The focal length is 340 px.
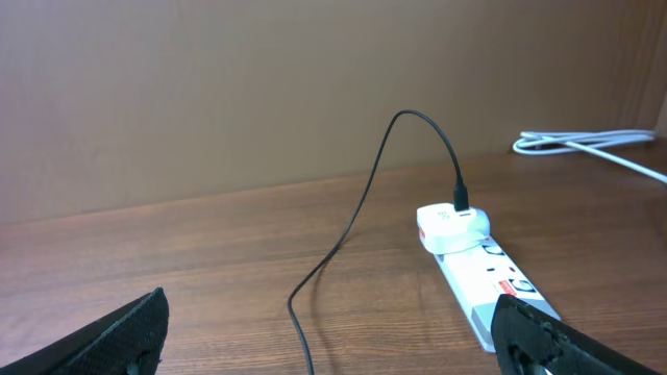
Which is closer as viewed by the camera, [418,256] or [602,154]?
[418,256]

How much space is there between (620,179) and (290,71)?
513mm

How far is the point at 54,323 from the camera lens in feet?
1.29

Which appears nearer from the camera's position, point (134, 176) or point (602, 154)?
point (602, 154)

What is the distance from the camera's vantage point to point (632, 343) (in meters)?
0.26

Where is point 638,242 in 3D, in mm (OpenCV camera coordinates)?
(329, 59, 357)

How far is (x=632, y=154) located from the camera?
52.4 cm

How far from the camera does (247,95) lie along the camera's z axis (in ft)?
1.88

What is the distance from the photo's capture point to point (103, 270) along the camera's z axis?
0.48m

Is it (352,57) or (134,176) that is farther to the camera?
(134,176)

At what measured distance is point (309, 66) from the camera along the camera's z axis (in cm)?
55.2

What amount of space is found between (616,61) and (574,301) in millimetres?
456

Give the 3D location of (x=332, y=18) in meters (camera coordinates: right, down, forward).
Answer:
(0.005, -0.260, 0.520)

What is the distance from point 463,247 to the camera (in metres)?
0.35

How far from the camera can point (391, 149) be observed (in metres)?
0.61

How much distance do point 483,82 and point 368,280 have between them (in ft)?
1.30

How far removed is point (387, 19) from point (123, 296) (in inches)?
21.08

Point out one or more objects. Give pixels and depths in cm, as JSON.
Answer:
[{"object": "white adapter", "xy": [452, 225], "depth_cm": 34.3}]
